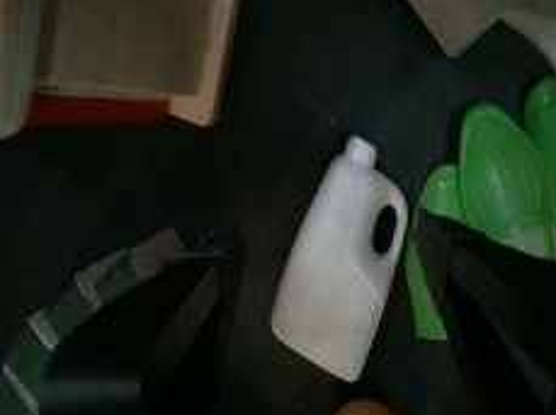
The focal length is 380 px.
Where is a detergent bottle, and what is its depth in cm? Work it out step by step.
Position in the image: (338, 265)
Edge pixels: (297, 240), (393, 272)
Size in pixels = sqrt((393 - 297)**2 + (272 - 240)**2) = 101 px
True size ~ 4.0 cm
Depth = focal length * true size / size in pixels = 380 * 4.0 / 101 = 15.0 cm
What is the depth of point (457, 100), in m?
0.157
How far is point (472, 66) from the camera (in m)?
0.155
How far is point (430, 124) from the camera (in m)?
0.160
